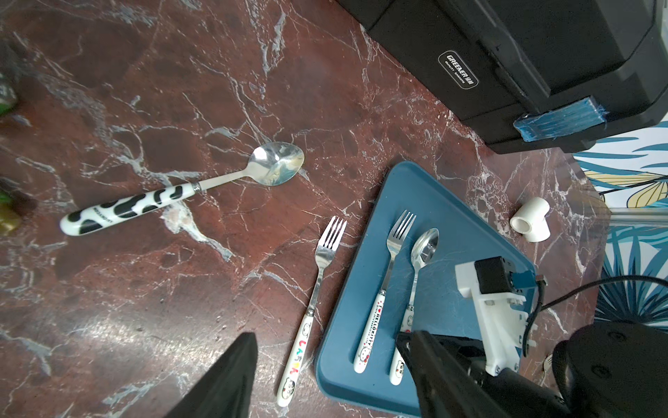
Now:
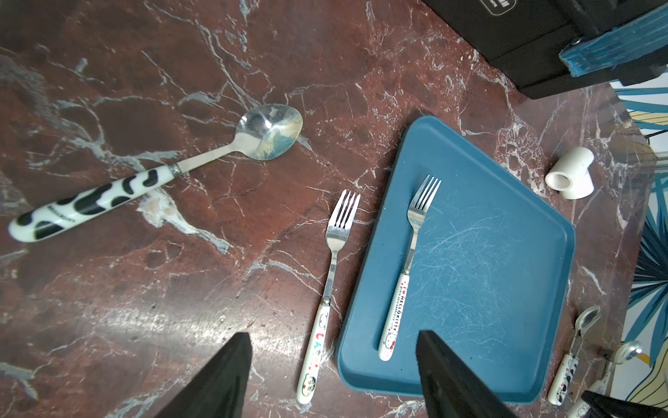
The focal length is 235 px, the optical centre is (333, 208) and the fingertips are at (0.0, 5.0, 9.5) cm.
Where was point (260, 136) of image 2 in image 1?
[268, 166]
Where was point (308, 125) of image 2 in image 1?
[308, 160]
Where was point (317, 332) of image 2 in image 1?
[300, 340]
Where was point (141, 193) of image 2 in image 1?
[166, 204]
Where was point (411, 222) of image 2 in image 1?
[389, 248]
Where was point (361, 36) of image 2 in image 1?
[357, 93]
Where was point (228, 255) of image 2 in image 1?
[230, 262]
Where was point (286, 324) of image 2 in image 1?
[273, 329]
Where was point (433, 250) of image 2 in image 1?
[408, 275]
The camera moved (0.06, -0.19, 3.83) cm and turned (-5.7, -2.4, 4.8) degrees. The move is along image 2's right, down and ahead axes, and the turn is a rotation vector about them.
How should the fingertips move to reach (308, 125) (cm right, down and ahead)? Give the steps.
Match in image 1: (308, 160)
Lens distortion: small, but non-square pixels can throw off triangulation
Depth ≈ 20.6 cm
Right of the camera ≈ -2.2 cm
Down from the camera ≈ -6.8 cm
From the fingertips = (right, down, depth) - fingertips = (-2.2, -6.8, 20.6) - (0.0, 5.0, 9.5) = (-2.2, -11.8, 11.1) cm
Would closing now pinch that exact spot? no
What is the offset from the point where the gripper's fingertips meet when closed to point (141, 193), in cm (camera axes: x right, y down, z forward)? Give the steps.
Match in image 1: (166, 204)
Lens distortion: small
Corrected for the turn = (166, 204) rotated by (5.7, 2.4, -4.8) degrees = (179, 194)
Disparity in x = 179 - 141 = 38 px
Pixels from centre = 179 - 333 = -154 px
Depth = (focal length · move right - pixels from centre · move ahead) / disparity = (235 · 0.06 - (-154) · 3.83) / 38 = (14.1 - (-589.82)) / 38 = 603.92 / 38 = 15.9 cm
Right of the camera = (x - centre x) · depth / focal length = (141 - 333) · 15.9 / 235 = -13.0 cm
Down from the camera = (y - centre y) · depth / focal length = (193 - 208) · 15.9 / 235 = -1.0 cm
From the fingertips = (right, down, depth) - fingertips = (-13.0, -1.0, 15.9) - (0.0, 5.0, 9.5) = (-13.0, -6.0, 6.4) cm
Would closing now pinch that exact spot? no
